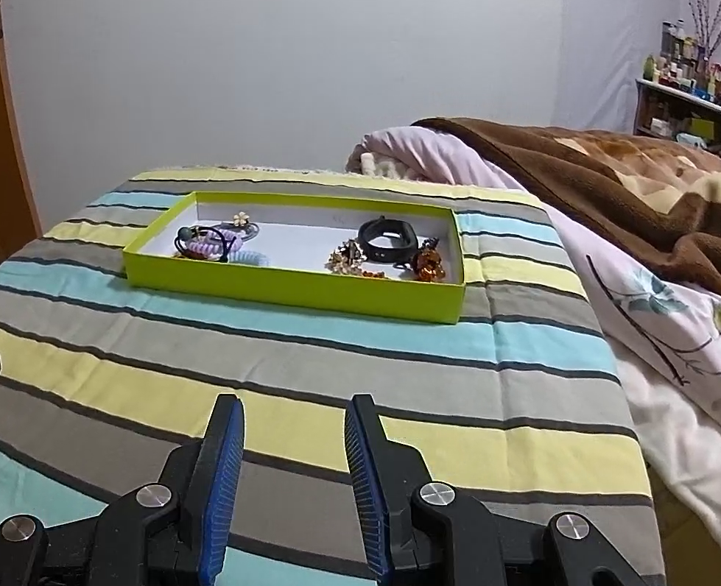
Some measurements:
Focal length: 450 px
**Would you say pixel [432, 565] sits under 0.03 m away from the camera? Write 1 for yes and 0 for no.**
0

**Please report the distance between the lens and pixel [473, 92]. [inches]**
64 in

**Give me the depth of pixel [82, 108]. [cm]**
114 cm

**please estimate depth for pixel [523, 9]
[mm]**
1500 mm

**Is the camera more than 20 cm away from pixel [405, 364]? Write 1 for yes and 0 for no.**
1

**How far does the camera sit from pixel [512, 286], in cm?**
38 cm

